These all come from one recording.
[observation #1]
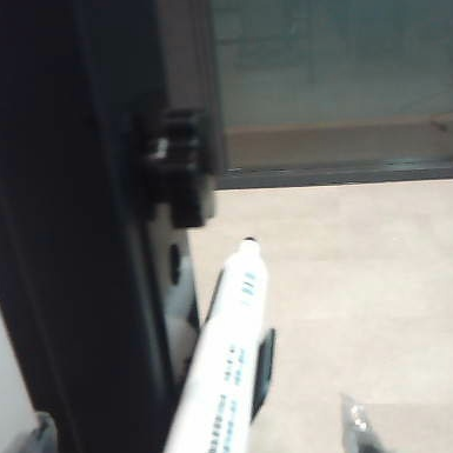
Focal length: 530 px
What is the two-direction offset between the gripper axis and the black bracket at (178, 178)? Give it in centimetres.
0.3 to the left / 4.2 up
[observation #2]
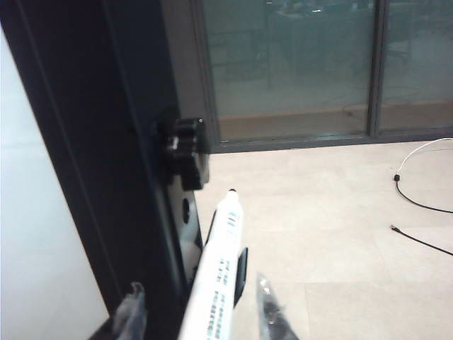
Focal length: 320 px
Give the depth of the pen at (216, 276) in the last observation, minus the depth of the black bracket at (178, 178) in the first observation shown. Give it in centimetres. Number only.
2.3
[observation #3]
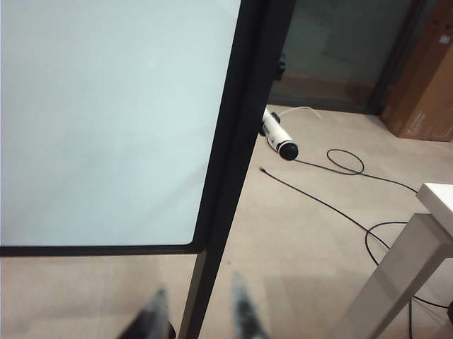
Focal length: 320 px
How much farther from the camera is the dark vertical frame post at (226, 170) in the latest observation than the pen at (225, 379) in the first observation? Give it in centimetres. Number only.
19.3
